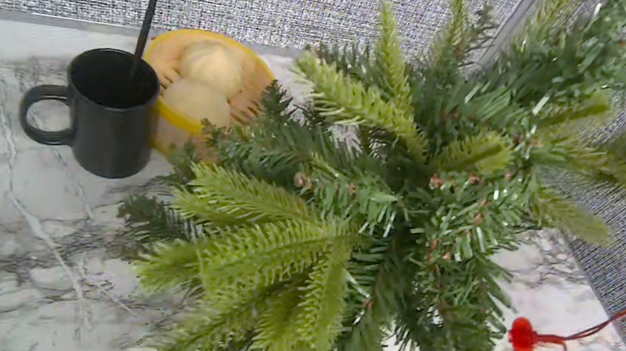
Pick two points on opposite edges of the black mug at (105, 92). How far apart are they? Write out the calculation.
True size ≈ 10.7 cm
Opposite edges: (73, 150), (128, 52)
Size in the image = sqrt((128 - 73)^2 + (150 - 52)^2) = 112 px
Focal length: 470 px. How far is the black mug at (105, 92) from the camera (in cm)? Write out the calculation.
Distance = focal length * true size / size in the image = 470 * 10.7 / 112 = 44.9 cm
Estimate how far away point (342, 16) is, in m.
0.758
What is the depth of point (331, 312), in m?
0.209
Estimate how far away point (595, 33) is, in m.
0.230
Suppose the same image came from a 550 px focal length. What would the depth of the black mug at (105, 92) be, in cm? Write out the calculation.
Distance = focal length * true size / size in the image = 550 * 10.7 / 112 = 52.5 cm
